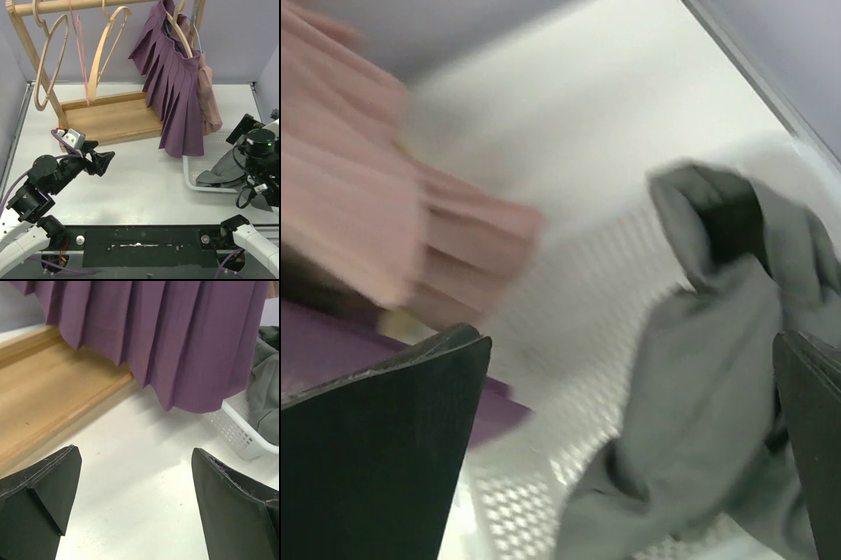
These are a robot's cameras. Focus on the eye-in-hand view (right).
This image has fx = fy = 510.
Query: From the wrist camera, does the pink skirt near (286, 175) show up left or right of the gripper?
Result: Left.
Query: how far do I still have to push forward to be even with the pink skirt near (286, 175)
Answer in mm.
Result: Around 69 mm.
